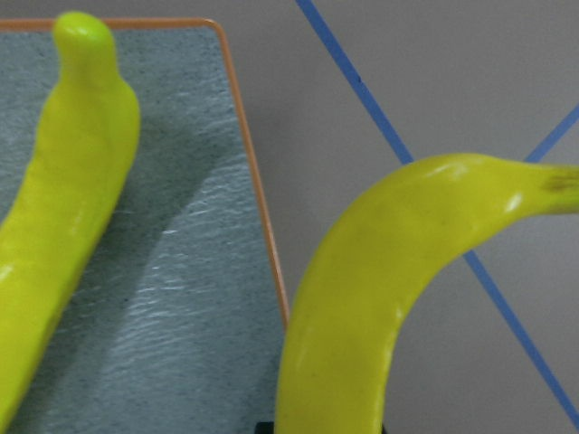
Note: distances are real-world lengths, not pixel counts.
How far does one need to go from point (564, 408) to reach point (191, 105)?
376 mm

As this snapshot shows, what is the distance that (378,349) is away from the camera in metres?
0.130

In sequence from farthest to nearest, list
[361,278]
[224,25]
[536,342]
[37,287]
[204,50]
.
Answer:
[536,342] > [224,25] > [204,50] > [37,287] > [361,278]

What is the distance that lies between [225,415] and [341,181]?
157 millimetres

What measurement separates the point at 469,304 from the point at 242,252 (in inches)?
7.91

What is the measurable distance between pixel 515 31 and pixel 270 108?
8.98 inches

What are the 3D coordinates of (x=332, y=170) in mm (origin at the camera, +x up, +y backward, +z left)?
(32, -276, -28)

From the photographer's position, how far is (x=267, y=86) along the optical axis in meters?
0.262

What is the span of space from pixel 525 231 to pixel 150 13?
1.025 feet

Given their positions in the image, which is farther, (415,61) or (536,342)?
(536,342)

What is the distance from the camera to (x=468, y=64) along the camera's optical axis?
0.322 metres

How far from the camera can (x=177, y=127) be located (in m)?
0.192

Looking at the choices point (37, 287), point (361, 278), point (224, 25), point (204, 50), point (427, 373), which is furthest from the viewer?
point (427, 373)

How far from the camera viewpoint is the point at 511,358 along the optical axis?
1.067 ft

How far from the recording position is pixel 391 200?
5.36 inches

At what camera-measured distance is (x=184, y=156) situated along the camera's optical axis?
19.4cm

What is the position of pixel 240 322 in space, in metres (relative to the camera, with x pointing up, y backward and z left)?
(-0.048, -0.196, 0.023)

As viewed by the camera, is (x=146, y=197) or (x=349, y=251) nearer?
(x=349, y=251)

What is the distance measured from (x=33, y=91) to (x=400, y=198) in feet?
0.505

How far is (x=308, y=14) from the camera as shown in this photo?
274 mm

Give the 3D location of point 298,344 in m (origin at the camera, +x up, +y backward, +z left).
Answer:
(-0.040, -0.133, -0.003)

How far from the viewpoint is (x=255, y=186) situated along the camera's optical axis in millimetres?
195

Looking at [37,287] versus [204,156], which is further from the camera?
[204,156]
